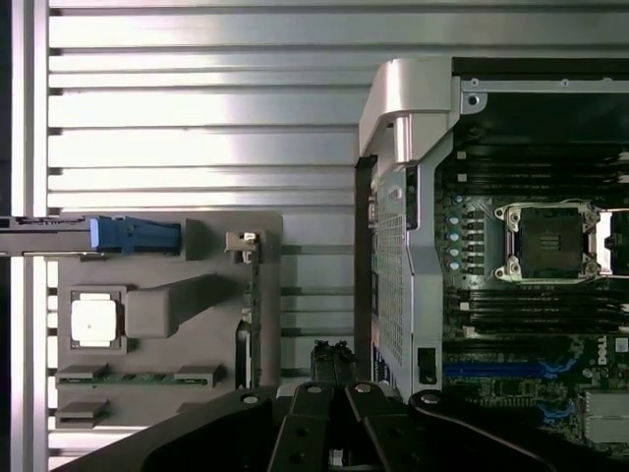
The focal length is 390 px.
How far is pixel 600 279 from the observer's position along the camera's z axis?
0.355m

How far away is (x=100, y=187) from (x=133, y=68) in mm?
124

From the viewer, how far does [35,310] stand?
1.251ft

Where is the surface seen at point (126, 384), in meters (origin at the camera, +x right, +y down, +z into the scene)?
(-0.168, 0.130, 0.345)

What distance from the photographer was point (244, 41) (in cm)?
38.2

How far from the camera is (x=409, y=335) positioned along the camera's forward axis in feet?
0.699

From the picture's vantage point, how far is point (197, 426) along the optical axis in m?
0.086

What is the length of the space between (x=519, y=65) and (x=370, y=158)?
0.456 feet

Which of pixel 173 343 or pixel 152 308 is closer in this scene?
pixel 152 308

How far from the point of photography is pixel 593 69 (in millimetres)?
210

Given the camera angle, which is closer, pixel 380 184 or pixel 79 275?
pixel 380 184

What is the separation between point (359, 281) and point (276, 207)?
107 mm

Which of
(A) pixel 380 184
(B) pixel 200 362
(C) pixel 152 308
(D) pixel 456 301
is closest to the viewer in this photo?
(C) pixel 152 308

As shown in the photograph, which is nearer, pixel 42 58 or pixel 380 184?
pixel 380 184

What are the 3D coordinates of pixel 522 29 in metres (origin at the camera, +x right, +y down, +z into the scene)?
(0.204, -0.207, 0.374)

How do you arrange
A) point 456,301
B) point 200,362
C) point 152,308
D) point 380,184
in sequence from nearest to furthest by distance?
point 152,308
point 380,184
point 456,301
point 200,362

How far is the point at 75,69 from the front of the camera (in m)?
0.386

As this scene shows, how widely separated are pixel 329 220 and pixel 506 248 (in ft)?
0.544

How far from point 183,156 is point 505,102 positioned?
11.37 inches

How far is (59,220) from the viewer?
22.6cm

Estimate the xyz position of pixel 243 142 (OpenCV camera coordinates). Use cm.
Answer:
(-6.9, -9.7, 38.2)

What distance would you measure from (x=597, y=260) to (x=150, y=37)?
0.477 metres

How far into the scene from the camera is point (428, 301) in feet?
0.684
